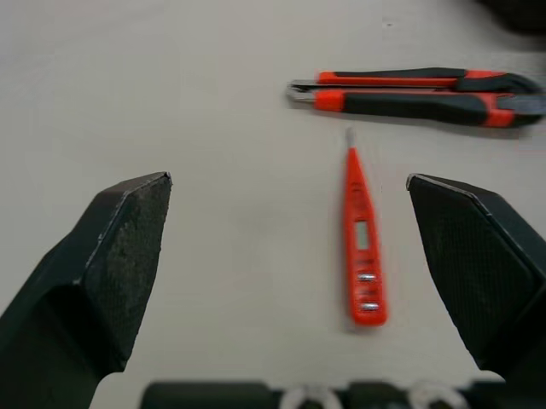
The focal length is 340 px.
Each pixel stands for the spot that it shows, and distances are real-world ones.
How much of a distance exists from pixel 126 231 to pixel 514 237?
74 millimetres

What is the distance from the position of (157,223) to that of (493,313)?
0.256ft

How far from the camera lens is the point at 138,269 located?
7.3 cm

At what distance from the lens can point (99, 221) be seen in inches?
2.49

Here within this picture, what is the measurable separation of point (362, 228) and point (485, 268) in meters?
0.108

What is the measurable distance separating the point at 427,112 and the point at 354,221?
0.096m

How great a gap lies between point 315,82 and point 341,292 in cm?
15.9

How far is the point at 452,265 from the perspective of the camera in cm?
7.6

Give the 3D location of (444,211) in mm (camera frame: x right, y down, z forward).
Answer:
(41, 2, 80)

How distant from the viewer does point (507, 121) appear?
19.9cm

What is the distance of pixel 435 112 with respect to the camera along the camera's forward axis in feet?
0.696

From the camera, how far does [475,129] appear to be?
0.202 meters

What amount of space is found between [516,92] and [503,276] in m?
0.202

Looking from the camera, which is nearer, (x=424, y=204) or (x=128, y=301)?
(x=128, y=301)

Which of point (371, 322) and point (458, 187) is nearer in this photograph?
point (458, 187)

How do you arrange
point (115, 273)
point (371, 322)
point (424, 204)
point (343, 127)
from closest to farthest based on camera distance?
point (115, 273), point (424, 204), point (371, 322), point (343, 127)

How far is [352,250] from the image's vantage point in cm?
16.7

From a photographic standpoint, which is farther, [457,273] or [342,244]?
[342,244]

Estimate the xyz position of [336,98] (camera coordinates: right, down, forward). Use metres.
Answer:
(0.043, -0.073, 0.229)

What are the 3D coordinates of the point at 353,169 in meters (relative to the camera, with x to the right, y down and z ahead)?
(0.047, -0.020, 0.196)

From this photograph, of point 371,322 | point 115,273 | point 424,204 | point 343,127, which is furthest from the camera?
point 343,127

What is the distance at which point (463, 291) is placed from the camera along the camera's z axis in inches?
2.82

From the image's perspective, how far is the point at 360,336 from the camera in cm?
14.1
